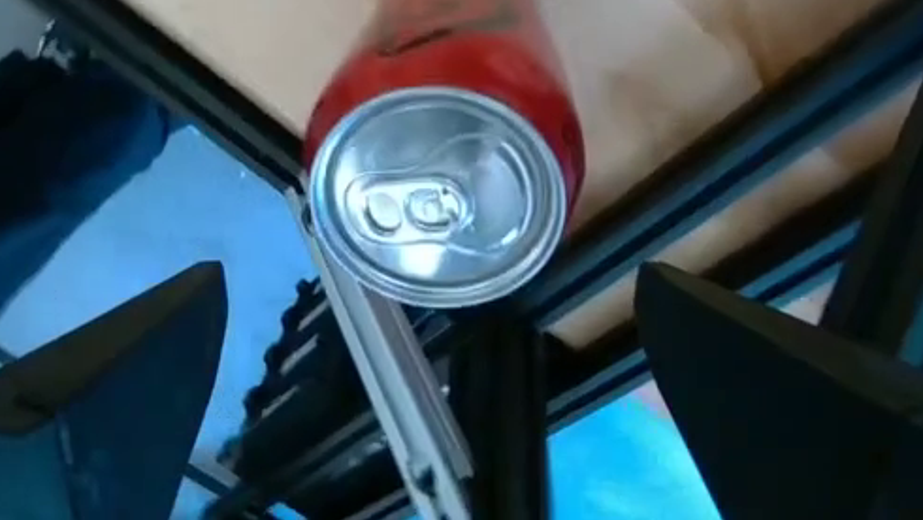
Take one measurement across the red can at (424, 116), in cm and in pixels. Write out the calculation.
True size ≈ 6.0 cm
Opposite edges: (344, 64), (570, 212)
Size in the image = √((570 − 344)² + (212 − 64)²) = 270 px
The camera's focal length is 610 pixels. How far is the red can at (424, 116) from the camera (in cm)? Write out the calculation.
Depth = focal length × true size ÷ size in the image = 610 × 6.0 ÷ 270 = 13.6 cm
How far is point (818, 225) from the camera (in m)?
0.24
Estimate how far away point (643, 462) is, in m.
0.34
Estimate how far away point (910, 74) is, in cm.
20.4
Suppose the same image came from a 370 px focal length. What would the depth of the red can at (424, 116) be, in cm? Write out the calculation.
Depth = focal length × true size ÷ size in the image = 370 × 6.0 ÷ 270 = 8.2 cm
